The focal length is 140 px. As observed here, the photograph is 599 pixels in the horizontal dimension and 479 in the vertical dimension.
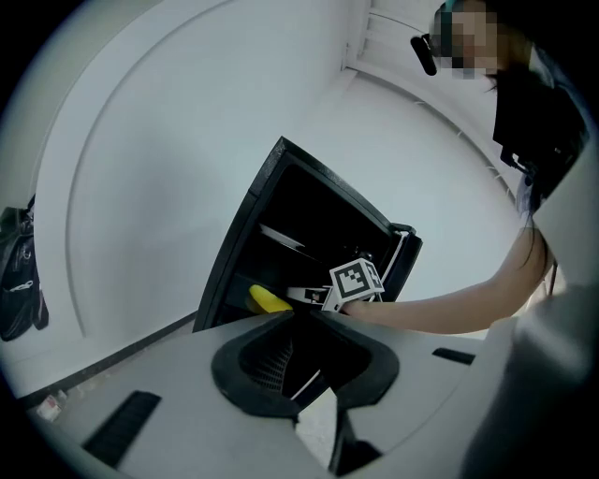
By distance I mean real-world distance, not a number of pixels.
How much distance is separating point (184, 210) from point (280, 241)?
443 mm

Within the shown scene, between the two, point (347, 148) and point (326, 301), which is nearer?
point (326, 301)

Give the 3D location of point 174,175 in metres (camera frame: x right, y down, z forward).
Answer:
(-0.430, -0.221, 0.366)

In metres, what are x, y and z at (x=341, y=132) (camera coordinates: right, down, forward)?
(0.319, -0.831, 0.918)

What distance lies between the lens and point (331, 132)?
92.1 centimetres

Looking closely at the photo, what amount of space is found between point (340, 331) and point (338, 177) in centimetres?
25.4

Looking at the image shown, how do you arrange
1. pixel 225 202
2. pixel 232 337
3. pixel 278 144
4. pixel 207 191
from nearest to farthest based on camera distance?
pixel 232 337, pixel 278 144, pixel 207 191, pixel 225 202

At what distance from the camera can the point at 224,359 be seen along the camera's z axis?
45 millimetres

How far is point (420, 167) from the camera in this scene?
0.859m

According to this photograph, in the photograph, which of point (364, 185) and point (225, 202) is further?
point (364, 185)

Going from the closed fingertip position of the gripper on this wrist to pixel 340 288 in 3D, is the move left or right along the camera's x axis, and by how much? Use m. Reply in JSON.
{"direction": "right", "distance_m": 0.063}

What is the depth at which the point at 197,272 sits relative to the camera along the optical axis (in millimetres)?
658

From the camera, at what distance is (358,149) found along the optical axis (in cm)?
90.3

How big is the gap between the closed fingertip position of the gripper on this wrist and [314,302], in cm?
17.1

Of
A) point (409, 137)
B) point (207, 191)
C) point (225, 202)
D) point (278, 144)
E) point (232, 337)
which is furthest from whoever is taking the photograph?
point (409, 137)

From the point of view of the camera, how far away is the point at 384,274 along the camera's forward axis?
0.326 meters

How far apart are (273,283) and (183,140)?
62.2 cm

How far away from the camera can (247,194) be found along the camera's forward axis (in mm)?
207

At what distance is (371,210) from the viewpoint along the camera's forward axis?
0.290 metres

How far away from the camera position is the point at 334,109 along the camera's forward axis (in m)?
0.918

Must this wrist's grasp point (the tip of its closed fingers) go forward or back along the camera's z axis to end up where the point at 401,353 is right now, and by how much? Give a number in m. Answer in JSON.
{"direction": "back", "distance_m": 0.065}

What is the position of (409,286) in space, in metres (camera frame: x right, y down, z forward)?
(0.802, 0.347, 0.856)

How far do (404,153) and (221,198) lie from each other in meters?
1.333

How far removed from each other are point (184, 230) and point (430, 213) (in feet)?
5.084

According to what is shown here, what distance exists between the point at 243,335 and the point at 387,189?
3.649ft

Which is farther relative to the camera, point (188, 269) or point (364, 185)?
point (364, 185)

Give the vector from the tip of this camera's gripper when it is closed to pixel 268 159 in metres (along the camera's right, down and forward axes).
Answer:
(-0.059, -0.182, 0.096)
